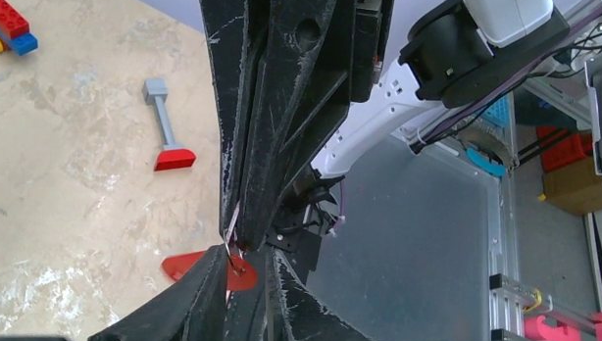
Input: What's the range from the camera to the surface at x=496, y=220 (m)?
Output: 0.979 m
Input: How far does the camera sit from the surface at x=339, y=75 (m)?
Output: 0.170 m
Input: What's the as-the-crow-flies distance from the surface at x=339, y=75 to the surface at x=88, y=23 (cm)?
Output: 71.3 cm
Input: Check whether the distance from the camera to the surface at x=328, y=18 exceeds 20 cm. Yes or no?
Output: no
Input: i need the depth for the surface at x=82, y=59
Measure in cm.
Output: 68.5 cm
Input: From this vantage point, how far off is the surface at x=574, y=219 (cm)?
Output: 265.5 cm
